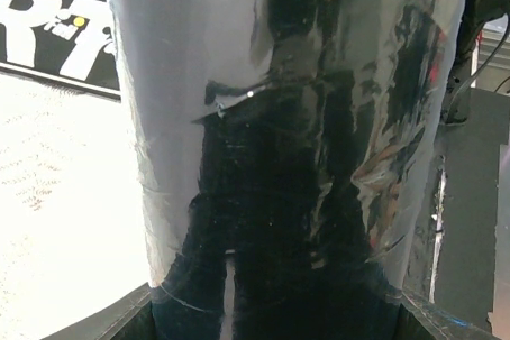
<question>Estimate the left/right move needed to align the gripper with the glossy tube. Reply in plain English.</question>
<answer>Looks like 0.2 centimetres right.</answer>
